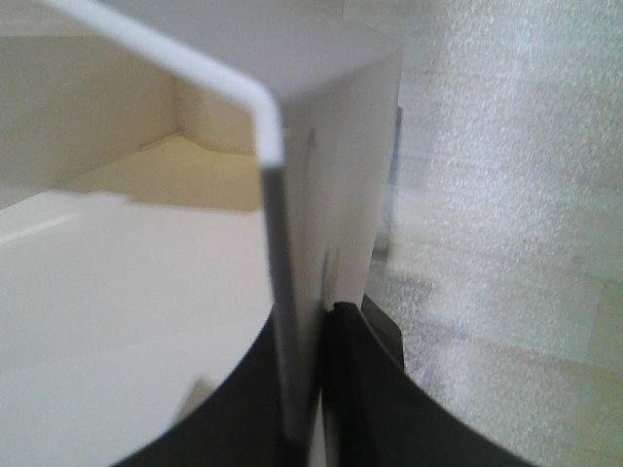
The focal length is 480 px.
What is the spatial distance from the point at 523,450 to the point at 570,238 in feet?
1.907

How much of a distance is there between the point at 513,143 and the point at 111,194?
1.666ft

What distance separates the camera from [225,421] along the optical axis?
0.068 meters

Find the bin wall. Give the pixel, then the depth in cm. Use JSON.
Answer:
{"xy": [320, 175], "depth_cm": 9.0}

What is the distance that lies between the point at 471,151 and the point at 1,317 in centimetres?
57.1

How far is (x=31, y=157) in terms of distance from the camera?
0.431 m

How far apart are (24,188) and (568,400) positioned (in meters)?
0.728

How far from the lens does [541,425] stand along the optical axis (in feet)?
2.424

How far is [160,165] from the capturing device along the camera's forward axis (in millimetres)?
569

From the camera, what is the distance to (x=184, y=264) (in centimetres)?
31.0

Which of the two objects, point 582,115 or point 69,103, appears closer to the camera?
point 69,103

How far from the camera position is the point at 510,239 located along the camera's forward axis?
66.6 cm

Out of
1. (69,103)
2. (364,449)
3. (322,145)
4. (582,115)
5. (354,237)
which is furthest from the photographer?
(582,115)

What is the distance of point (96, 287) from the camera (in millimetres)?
304

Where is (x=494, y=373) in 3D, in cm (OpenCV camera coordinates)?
(26.7, 23.0, 72.1)

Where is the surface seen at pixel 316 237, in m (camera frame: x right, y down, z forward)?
(0.001, 0.004, 0.095)

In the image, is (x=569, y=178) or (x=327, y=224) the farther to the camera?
(x=569, y=178)

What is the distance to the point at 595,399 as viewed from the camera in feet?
2.238
